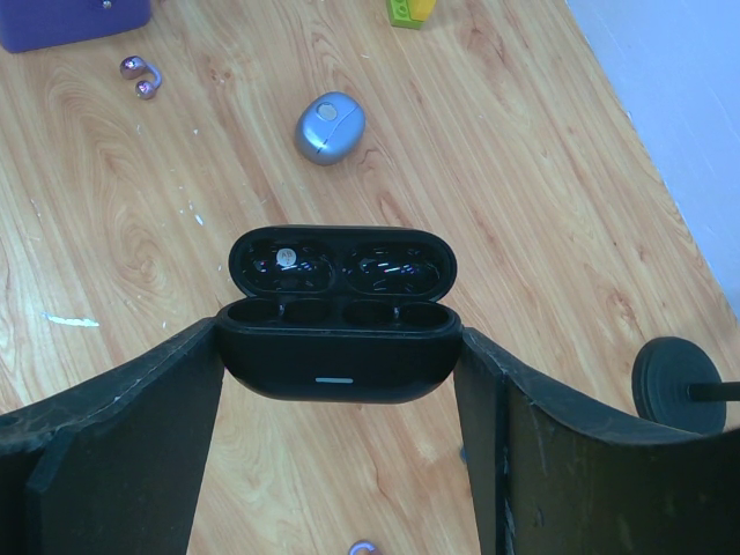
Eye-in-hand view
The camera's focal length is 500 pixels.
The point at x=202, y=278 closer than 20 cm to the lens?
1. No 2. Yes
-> 1
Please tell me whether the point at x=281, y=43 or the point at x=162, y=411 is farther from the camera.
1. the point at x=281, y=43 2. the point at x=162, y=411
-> 1
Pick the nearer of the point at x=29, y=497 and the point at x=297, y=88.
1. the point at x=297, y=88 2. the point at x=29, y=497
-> 2
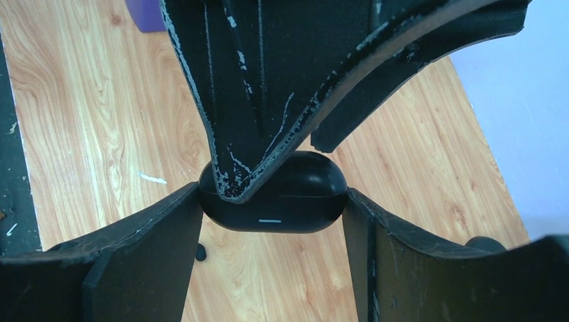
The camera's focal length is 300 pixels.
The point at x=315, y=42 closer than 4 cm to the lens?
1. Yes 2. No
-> 2
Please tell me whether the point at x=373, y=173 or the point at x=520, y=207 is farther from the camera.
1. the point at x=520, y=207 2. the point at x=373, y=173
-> 1
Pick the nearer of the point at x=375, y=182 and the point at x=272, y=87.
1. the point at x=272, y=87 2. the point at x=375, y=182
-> 1
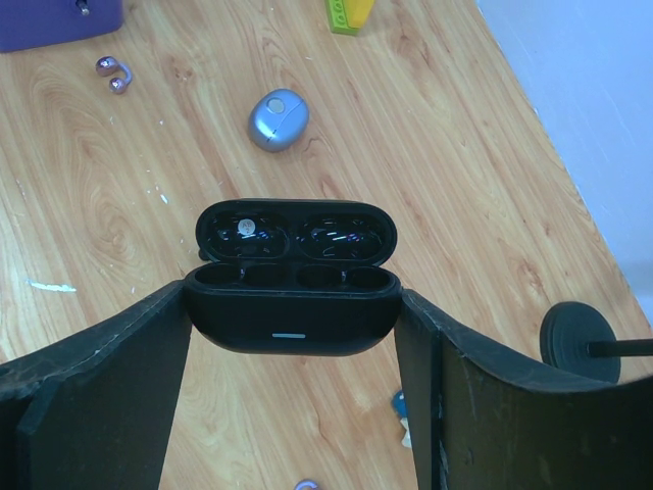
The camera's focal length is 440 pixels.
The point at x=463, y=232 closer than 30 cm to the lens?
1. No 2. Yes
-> 1
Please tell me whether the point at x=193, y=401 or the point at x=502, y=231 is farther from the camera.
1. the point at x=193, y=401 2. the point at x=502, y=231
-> 2
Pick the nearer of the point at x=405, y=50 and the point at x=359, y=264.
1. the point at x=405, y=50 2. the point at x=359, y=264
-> 2
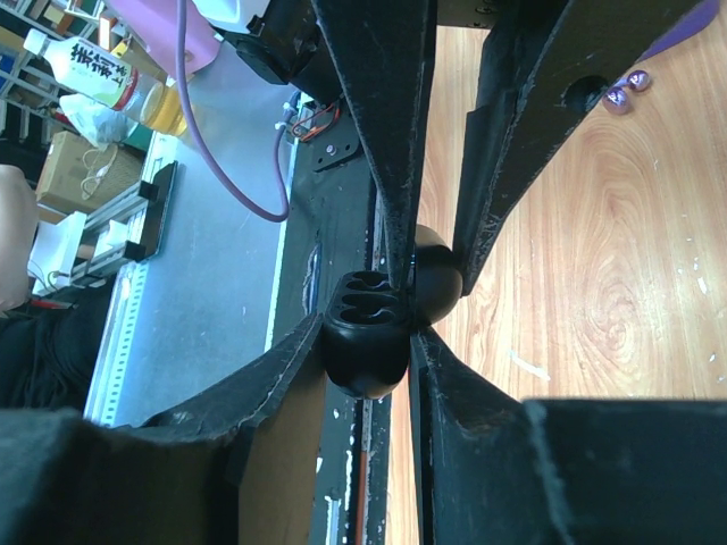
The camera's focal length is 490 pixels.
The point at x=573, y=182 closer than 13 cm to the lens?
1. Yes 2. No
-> 2
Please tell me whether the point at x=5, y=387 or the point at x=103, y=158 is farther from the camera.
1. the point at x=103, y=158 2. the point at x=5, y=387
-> 1
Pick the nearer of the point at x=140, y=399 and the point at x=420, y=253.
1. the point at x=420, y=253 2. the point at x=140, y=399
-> 1
